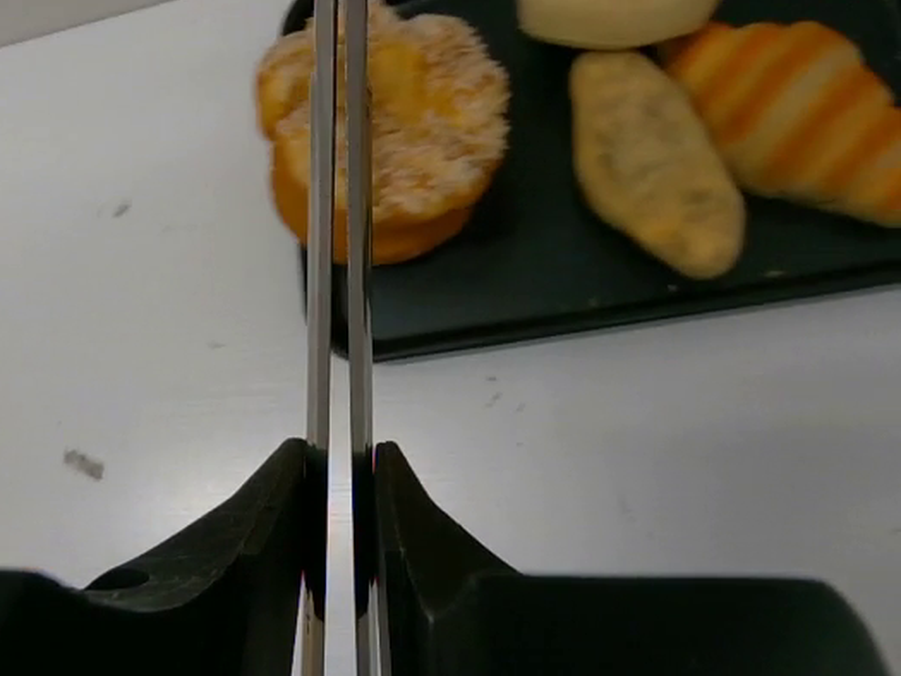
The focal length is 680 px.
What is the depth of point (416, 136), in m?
0.30
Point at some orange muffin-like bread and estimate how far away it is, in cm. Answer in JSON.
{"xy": [404, 126], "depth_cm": 30.7}
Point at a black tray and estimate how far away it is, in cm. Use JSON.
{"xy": [558, 254], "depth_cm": 36.9}
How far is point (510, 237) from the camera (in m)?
0.38
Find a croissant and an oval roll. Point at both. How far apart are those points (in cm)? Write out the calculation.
Croissant: pixel (790, 107), depth ≈ 30.9 cm
Oval roll: pixel (656, 167), depth ≈ 32.6 cm
Offset across the image ≈ 6.0 cm
Depth offset = 32.6 - 30.9 = 1.7 cm
Distance = √(offset across the image² + depth offset²) = √(6.0² + 1.7²) = 6.2 cm
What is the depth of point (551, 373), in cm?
36.2
